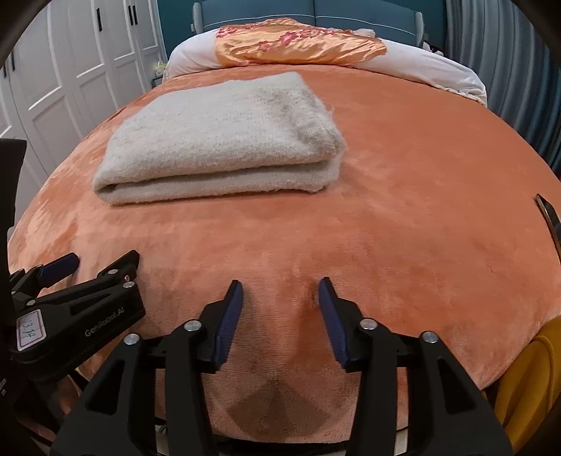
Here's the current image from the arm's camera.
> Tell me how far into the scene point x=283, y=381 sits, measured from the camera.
0.091 metres
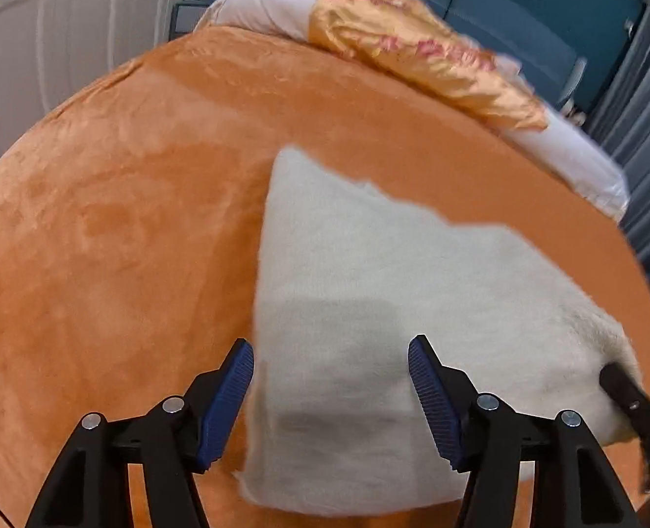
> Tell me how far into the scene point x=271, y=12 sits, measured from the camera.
0.616 metres
